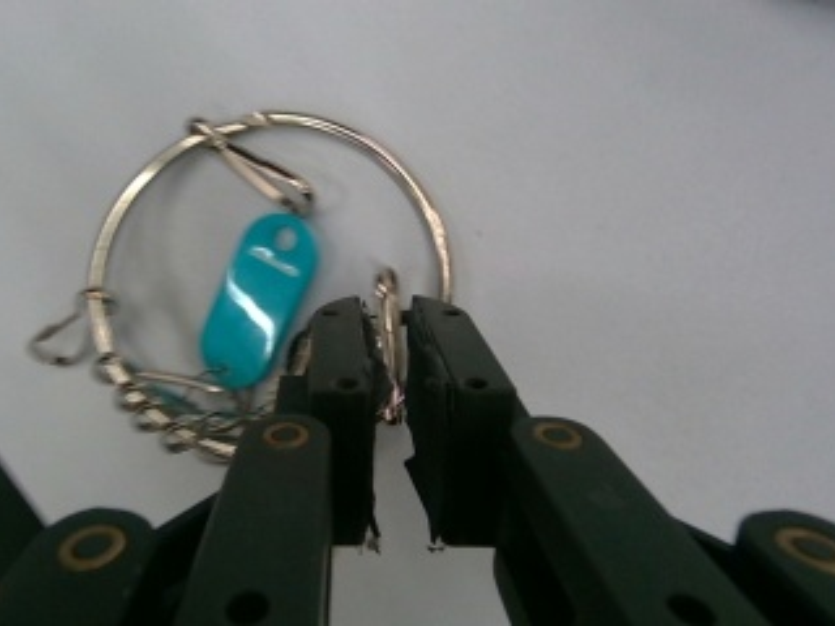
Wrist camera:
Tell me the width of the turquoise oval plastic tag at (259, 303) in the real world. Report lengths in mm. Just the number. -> 21
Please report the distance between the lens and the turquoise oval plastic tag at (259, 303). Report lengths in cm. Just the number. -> 14.8
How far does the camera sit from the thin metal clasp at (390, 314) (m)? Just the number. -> 0.145
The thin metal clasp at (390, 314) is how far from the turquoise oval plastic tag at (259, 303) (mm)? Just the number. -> 34
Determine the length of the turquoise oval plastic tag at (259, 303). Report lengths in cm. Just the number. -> 4.8
